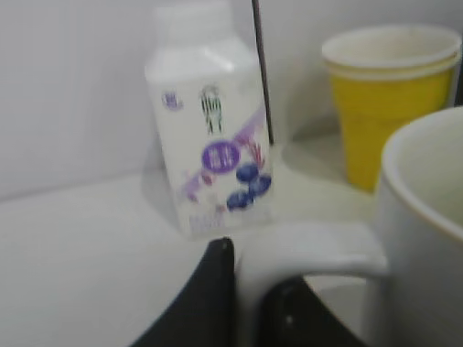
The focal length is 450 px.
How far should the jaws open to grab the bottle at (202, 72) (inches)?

2.1 in

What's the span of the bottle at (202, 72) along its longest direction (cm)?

11.8 cm

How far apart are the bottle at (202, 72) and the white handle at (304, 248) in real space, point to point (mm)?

138 mm

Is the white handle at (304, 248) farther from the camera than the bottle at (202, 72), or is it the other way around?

the bottle

